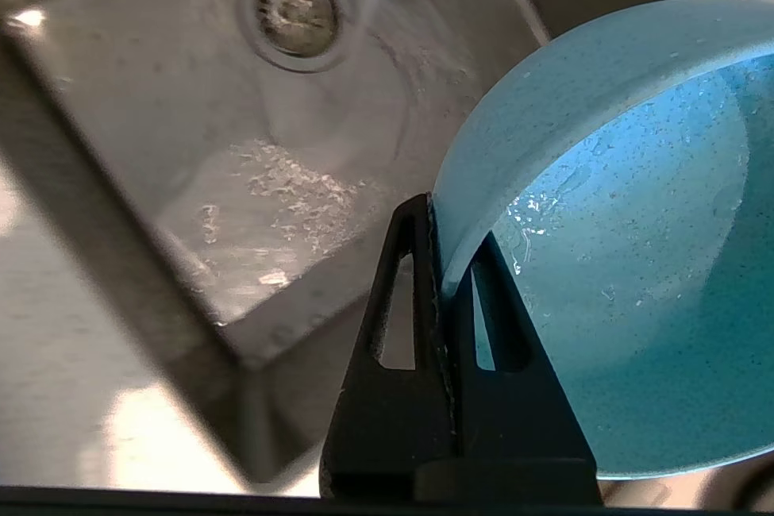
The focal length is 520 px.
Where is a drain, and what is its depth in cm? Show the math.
Location: (294, 6)
Endpoints: (241, 4), (343, 21)
Span in the image = √((343 - 241)² + (21 - 4)²) = 103 px
Actual span ≈ 10.0 cm
Depth = focal length · actual span / span in the image = 520 · 10.0 / 103 = 50.5 cm
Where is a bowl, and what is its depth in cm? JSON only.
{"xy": [668, 159], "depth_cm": 15.1}
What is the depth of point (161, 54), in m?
0.464
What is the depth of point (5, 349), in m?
0.246
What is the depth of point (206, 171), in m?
0.479
